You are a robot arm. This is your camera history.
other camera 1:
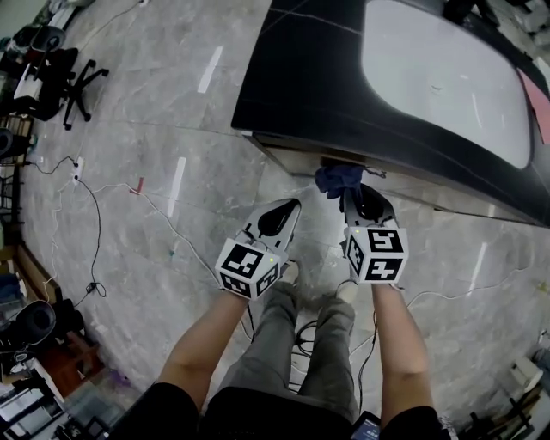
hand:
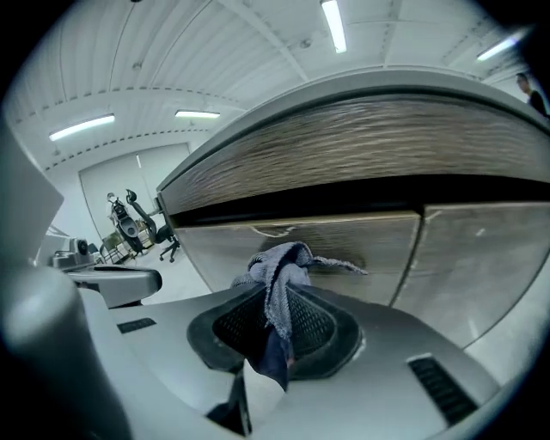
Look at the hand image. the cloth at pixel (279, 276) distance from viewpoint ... 9.8 cm
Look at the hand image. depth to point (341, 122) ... 6.2 cm
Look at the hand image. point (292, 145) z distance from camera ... 8.1 cm
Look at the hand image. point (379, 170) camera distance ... 6.5 cm
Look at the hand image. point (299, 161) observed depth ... 8.4 cm
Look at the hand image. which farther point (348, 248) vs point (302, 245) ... point (302, 245)
